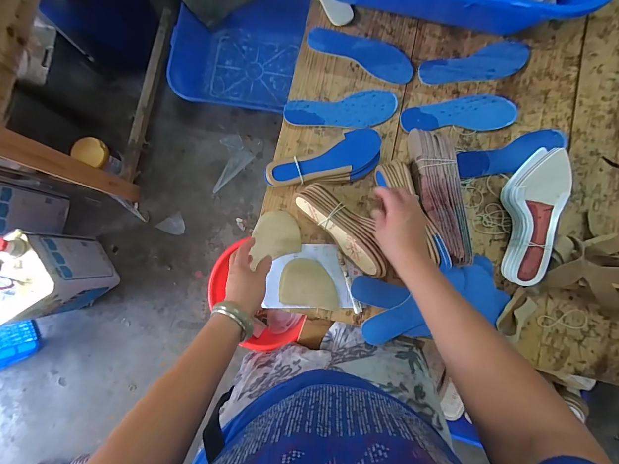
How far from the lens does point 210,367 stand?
0.379 metres

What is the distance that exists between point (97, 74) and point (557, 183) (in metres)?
1.762

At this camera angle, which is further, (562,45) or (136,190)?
(136,190)

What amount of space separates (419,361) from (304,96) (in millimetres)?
586

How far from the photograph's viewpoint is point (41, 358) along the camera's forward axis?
4.264 feet

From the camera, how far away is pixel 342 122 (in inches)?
25.11

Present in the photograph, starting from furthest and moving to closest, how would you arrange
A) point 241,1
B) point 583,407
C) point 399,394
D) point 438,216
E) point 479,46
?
point 241,1 > point 583,407 > point 479,46 > point 438,216 > point 399,394

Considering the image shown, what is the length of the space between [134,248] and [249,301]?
3.674 feet

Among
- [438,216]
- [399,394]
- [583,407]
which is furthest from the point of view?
[583,407]

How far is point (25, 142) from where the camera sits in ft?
2.644

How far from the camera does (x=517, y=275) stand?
56.4cm

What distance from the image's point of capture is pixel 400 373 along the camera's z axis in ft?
1.753

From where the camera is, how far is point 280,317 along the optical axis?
3.461 feet

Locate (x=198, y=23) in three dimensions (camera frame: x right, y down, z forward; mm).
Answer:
(-489, -916, 1339)

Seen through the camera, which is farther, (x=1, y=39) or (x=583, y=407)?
(x=583, y=407)

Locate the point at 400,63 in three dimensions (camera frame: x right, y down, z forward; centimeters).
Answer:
(19.5, -36.3, 65.3)

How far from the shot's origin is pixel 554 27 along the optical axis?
664mm

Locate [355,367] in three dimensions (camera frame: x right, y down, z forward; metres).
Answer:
(0.076, 0.227, 0.508)

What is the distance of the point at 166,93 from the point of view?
4.553 feet

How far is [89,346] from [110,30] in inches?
54.17

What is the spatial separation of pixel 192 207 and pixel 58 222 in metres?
0.582

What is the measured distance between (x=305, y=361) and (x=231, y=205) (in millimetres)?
902
